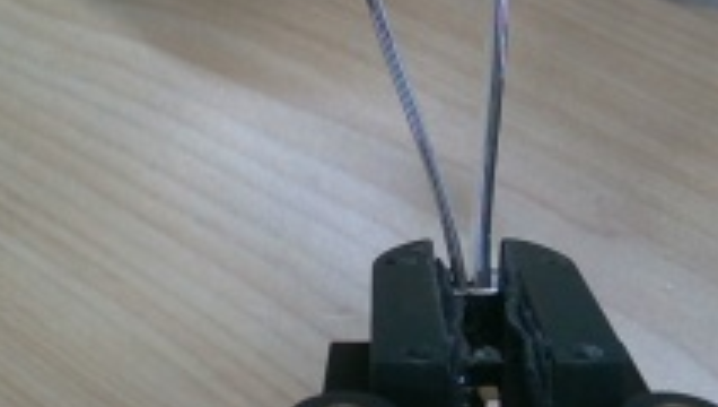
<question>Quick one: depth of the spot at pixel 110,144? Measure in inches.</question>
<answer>In camera coordinates, the spot at pixel 110,144 has a depth of 7.6 inches.</answer>
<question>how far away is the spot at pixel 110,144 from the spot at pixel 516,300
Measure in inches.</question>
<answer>The actual distance between the spot at pixel 516,300 and the spot at pixel 110,144 is close to 5.2 inches.</answer>
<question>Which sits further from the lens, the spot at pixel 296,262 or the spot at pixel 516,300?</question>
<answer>Comparing the spot at pixel 516,300 with the spot at pixel 296,262, the object at greater depth is the spot at pixel 296,262.</answer>
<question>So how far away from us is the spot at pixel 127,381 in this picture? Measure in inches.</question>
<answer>Looking through the camera, the spot at pixel 127,381 is about 6.6 inches away.</answer>
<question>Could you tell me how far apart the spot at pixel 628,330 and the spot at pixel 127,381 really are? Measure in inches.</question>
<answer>The Euclidean distance from the spot at pixel 628,330 to the spot at pixel 127,381 measures 4.5 inches.</answer>
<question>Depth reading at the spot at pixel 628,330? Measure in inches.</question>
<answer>The spot at pixel 628,330 lies at roughly 6.2 inches from the camera.</answer>
